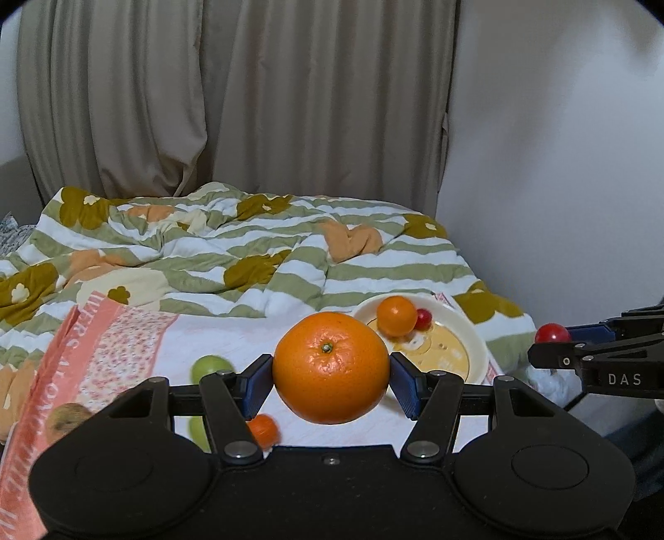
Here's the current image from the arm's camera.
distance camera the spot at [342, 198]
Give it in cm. 138.1 cm.
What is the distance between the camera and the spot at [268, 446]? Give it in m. 0.285 m.
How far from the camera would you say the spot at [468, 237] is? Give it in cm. 121.8 cm.
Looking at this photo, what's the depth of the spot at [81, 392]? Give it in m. 0.295 m.
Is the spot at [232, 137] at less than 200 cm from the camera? Yes.
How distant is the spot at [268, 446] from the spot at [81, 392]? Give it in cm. 26.8 cm.
